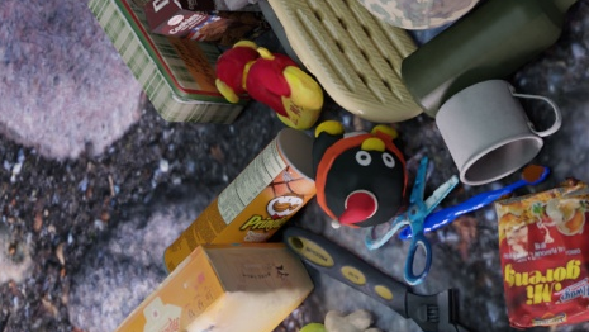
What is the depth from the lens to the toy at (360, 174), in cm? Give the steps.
Edges: (373, 126), (373, 226)
True span parallel to the image plane ~ 9.9 cm
Span in the image = 226 - 126 = 100 px
Focal length ~ 1160 px
Distance from the camera = focal length * true span / span in the image = 1160 * 9.9 / 100 = 114.8 cm
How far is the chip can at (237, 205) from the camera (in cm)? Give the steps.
Edges: (170, 272), (308, 134)
True span parallel to the image plane ~ 21.5 cm
Span in the image = sqrt((308 - 170)**2 + (272 - 134)**2) = 195 px
Distance from the camera = focal length * true span / span in the image = 1160 * 21.5 / 195 = 127.9 cm
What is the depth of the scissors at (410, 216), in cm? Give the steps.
Edges: (430, 157), (367, 249)
True span parallel to the image plane ~ 11.1 cm
Span in the image = sqrt((430 - 367)**2 + (249 - 157)**2) = 112 px
Distance from the camera = focal length * true span / span in the image = 1160 * 11.1 / 112 = 115.0 cm
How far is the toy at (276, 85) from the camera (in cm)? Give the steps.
Edges: (216, 62), (322, 106)
True span parallel to the image plane ~ 12.4 cm
Span in the image = sqrt((322 - 216)**2 + (106 - 62)**2) = 115 px
Distance from the camera = focal length * true span / span in the image = 1160 * 12.4 / 115 = 125.1 cm
